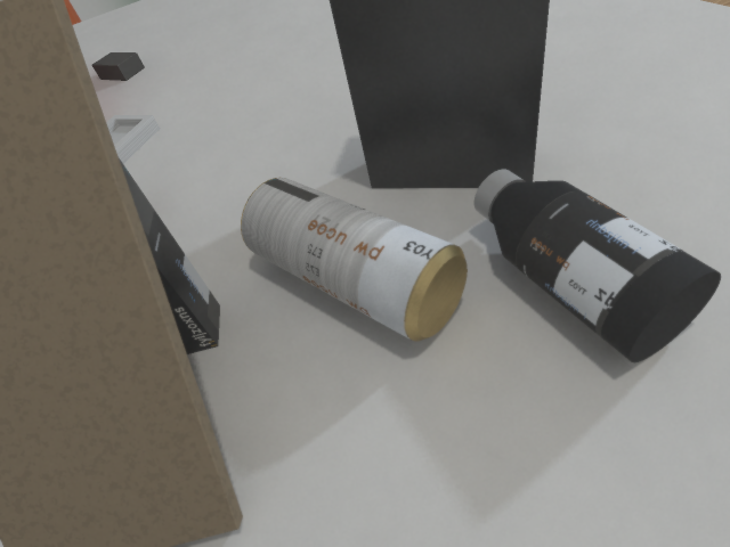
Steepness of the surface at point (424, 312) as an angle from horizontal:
89 degrees
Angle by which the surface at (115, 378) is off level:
53 degrees
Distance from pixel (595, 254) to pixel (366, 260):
10.4 cm
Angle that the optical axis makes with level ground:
47 degrees
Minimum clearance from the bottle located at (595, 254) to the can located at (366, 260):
2.2 cm
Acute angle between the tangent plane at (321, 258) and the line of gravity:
38 degrees
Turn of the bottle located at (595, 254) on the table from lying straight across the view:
60 degrees
